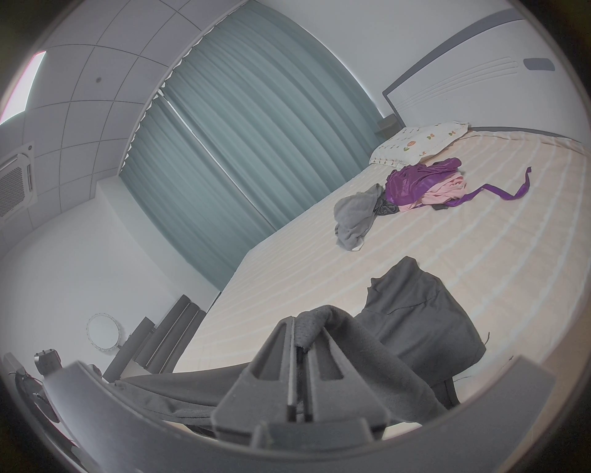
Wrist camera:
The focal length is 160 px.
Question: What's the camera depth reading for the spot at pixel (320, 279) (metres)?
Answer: 0.52 metres

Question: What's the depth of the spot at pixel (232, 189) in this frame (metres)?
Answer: 1.76 metres

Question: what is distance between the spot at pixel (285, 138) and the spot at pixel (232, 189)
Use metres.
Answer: 0.83 metres

